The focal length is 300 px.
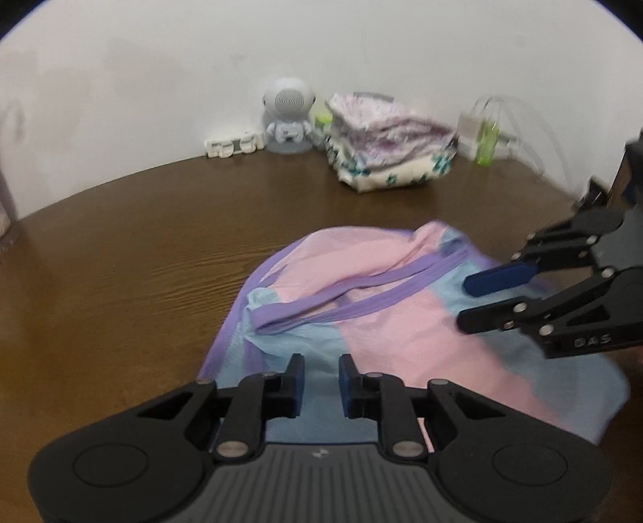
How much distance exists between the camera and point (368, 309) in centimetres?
21.1

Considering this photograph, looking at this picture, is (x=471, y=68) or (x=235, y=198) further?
(x=471, y=68)

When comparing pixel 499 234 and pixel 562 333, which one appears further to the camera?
pixel 499 234

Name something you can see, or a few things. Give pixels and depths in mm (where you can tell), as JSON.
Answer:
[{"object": "mesh garment", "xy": [362, 322]}, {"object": "green bottle", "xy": [488, 141], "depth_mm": 467}, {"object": "brown wooden table", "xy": [141, 262], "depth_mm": 261}]

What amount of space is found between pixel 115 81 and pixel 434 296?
59.1 cm

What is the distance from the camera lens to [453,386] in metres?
0.091

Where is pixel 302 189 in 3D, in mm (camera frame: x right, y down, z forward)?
(-23, -129, 364)

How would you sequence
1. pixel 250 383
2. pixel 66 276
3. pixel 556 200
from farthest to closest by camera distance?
pixel 556 200 > pixel 66 276 > pixel 250 383

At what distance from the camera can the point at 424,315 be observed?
209 millimetres

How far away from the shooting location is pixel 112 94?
34.2 centimetres

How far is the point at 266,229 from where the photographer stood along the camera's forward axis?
0.977 ft

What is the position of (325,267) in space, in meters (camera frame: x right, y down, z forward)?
(0.004, -0.018, 0.226)

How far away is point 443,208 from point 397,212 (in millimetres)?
67

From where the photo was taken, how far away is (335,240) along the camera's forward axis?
0.259m

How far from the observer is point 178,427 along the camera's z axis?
0.209 feet

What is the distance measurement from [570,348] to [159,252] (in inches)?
13.48

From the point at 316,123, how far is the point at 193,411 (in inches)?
21.17

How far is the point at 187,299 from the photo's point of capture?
226 mm
